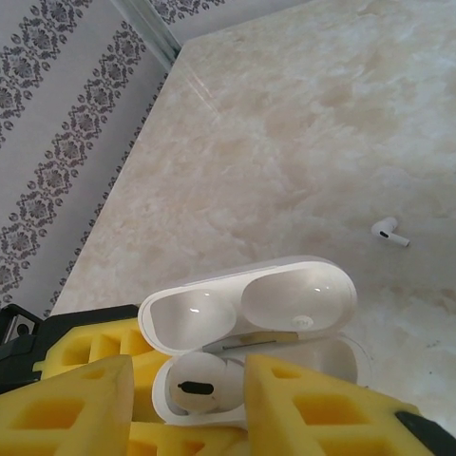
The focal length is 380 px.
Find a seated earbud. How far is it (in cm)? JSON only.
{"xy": [200, 384], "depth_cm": 9.7}
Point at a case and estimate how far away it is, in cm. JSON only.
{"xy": [250, 303], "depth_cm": 10.1}
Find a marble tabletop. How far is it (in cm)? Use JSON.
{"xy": [311, 124], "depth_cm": 45.2}
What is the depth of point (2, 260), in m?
0.589
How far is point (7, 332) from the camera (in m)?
0.154
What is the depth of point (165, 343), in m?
0.110
